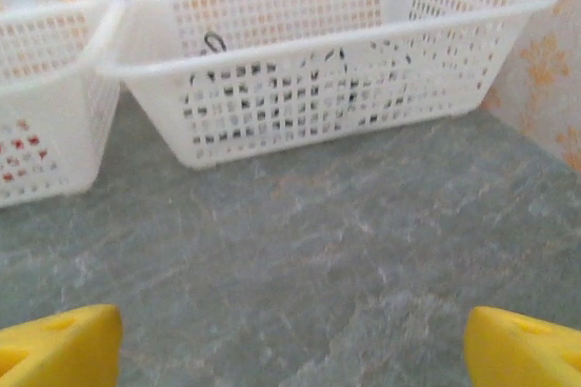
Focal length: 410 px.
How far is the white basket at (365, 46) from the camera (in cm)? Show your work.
Real size ~ 29.3 cm
Opposite edges: (129, 87), (523, 26)
Apparent size = sqrt((523 - 129)**2 + (87 - 26)**2) = 399 px
Distance = focal length * real size / apparent size = 410 * 29.3 / 399 = 30.1 cm
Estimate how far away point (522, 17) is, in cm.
30.4
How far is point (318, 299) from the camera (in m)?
0.23
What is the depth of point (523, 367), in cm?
7.2
